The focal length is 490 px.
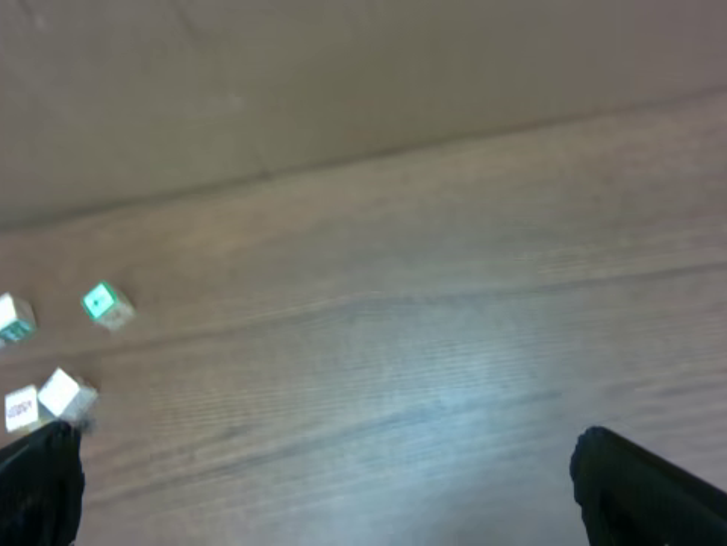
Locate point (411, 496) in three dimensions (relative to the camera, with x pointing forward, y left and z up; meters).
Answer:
(0.376, -0.036, -0.170)

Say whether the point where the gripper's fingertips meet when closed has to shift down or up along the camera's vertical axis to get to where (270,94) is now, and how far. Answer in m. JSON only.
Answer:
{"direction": "up", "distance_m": 0.187}

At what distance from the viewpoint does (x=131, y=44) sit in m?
0.356

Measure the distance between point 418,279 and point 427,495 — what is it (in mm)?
177

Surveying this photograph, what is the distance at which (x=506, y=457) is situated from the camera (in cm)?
37.8

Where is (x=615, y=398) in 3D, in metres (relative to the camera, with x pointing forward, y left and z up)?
(0.383, -0.192, -0.095)

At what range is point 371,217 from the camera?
1.569 ft

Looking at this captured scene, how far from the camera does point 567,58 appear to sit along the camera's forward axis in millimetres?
417

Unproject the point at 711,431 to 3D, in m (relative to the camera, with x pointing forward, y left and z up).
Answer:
(0.365, -0.250, -0.114)

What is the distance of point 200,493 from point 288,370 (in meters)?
0.122

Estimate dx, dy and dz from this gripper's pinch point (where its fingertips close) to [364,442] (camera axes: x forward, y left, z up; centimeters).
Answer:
(30.2, -0.5, -10.2)

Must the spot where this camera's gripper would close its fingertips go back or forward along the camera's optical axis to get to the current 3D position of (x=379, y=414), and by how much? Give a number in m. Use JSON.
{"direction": "forward", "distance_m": 0.309}

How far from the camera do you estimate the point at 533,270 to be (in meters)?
0.433

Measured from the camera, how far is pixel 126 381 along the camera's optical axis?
0.449 m

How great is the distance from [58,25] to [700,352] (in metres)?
0.533

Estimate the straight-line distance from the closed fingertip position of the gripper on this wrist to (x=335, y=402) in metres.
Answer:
0.328

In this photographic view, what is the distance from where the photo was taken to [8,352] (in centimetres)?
48.2

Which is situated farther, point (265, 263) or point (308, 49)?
point (265, 263)

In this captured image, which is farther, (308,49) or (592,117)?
(592,117)

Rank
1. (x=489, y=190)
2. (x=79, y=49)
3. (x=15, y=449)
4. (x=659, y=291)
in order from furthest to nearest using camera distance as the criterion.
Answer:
(x=489, y=190)
(x=659, y=291)
(x=79, y=49)
(x=15, y=449)

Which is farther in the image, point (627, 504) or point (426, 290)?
point (426, 290)

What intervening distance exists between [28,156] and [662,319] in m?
0.588

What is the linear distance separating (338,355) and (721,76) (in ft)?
1.408

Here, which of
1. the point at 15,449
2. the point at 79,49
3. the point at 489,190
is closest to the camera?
the point at 15,449

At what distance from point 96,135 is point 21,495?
442mm

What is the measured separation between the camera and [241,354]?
1.452ft

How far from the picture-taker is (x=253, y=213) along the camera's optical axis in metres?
0.501
